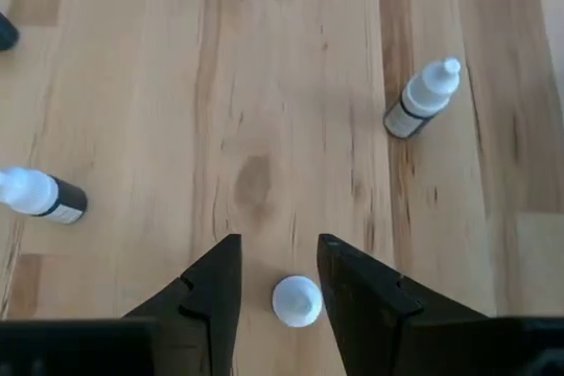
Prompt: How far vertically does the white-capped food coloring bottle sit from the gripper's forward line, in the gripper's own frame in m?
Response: 0.03 down

